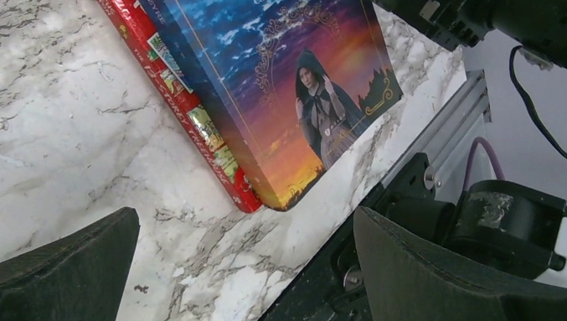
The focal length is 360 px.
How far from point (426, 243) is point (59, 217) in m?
0.180

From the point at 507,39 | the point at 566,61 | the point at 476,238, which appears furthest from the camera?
the point at 507,39

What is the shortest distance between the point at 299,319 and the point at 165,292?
142 millimetres

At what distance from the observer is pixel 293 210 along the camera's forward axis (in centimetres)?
30.9

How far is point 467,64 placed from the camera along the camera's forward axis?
1.823ft

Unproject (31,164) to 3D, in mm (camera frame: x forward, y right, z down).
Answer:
(176, -128, 2)

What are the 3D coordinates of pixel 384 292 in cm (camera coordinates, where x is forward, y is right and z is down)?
(11.5, 3.2, 4.2)

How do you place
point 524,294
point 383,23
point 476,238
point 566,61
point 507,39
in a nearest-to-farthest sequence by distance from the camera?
point 524,294, point 566,61, point 476,238, point 383,23, point 507,39

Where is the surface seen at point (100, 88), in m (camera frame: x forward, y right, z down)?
(0.197, -0.103, -0.040)

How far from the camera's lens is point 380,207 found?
389 mm

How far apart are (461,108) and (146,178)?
471 millimetres

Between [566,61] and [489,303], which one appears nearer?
[489,303]

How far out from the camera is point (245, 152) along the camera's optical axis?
0.743 feet

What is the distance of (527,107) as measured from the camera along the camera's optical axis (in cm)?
55.6

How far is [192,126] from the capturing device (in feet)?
0.734

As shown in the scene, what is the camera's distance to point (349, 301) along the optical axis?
352 mm

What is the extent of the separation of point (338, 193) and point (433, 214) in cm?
9.5

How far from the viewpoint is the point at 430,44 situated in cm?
46.7

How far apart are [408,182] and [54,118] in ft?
1.198

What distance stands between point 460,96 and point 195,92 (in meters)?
0.439

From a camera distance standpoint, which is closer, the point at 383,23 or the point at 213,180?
the point at 213,180

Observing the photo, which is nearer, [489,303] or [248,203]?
[489,303]

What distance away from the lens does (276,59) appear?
0.750 feet
